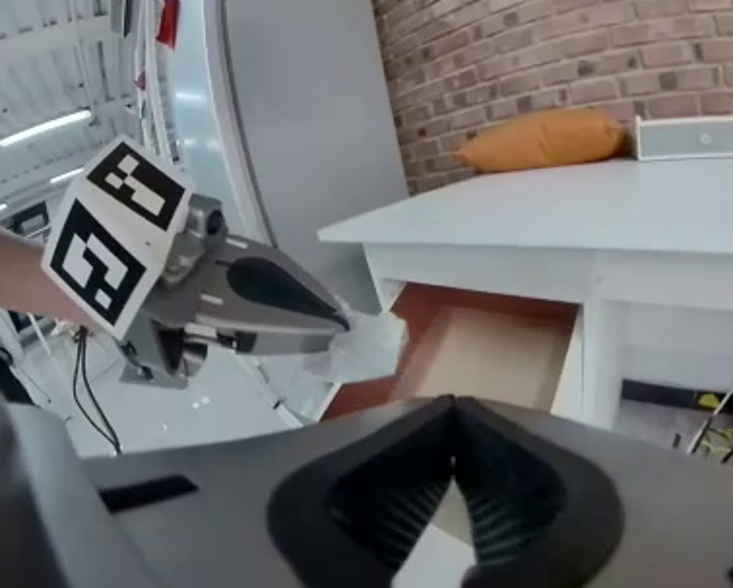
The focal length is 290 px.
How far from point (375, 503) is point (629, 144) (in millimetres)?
708

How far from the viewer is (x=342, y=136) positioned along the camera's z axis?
76.6 cm

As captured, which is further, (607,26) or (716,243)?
(607,26)

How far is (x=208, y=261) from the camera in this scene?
206mm

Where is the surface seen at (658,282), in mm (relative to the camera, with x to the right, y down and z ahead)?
(222, -2, 155)

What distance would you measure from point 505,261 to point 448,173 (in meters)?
0.730

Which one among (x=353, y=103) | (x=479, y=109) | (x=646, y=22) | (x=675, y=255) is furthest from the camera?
(x=353, y=103)

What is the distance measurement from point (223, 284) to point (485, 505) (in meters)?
0.192

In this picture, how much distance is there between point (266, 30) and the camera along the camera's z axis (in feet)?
1.856

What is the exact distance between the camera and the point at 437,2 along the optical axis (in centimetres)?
61.7

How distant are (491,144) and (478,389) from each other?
52.5cm

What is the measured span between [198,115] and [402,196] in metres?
0.632

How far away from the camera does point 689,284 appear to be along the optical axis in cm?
13.6

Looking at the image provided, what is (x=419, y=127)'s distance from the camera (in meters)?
0.883

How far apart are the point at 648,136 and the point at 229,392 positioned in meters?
1.971

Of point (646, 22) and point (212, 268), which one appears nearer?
point (212, 268)

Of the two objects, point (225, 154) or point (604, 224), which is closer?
point (604, 224)

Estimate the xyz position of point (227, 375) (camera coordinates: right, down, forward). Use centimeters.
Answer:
(-82.0, 47.6, 175.5)

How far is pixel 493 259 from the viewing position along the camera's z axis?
271 millimetres

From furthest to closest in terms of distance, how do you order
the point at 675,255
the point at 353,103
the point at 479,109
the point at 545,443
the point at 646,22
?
the point at 353,103 > the point at 479,109 > the point at 646,22 > the point at 675,255 > the point at 545,443

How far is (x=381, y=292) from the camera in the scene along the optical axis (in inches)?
18.77

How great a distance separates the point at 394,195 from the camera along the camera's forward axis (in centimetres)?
93.0

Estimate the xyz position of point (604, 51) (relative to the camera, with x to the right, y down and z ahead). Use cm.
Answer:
(49.9, -55.4, 38.0)
